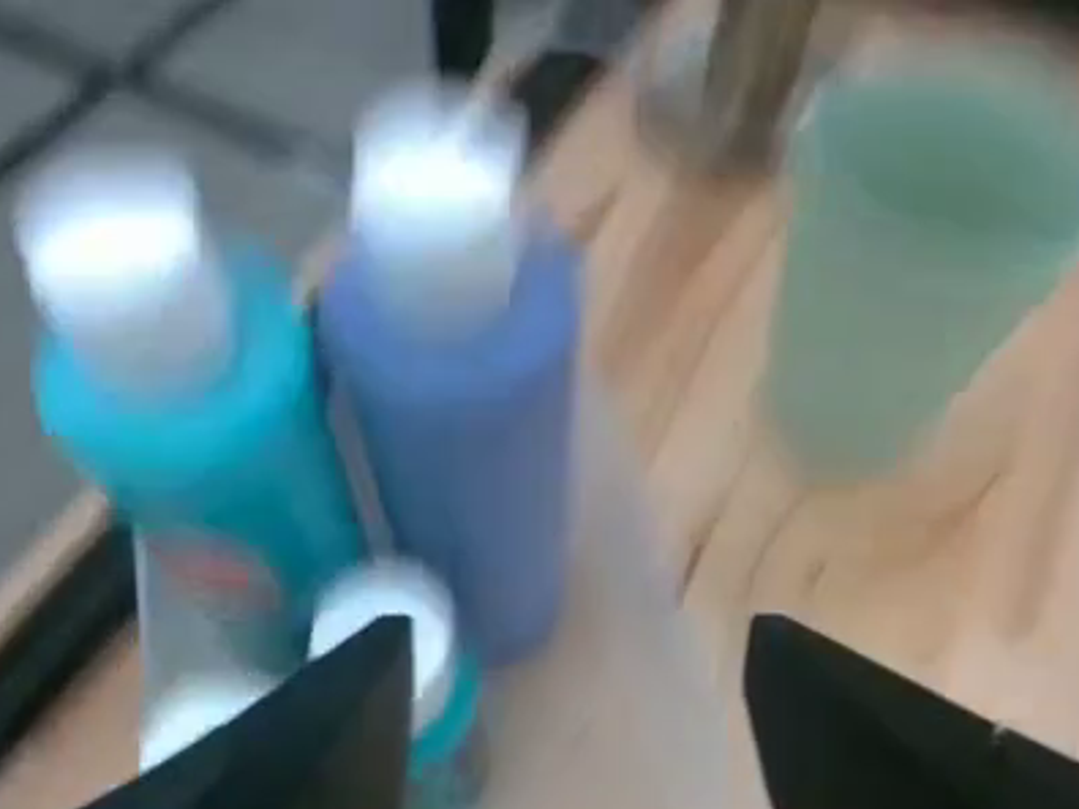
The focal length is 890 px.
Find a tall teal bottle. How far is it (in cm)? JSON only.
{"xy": [178, 399], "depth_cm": 14.8}
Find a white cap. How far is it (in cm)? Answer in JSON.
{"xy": [123, 273], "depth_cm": 13.0}
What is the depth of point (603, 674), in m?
0.265
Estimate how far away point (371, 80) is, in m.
1.794
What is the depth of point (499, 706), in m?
0.260
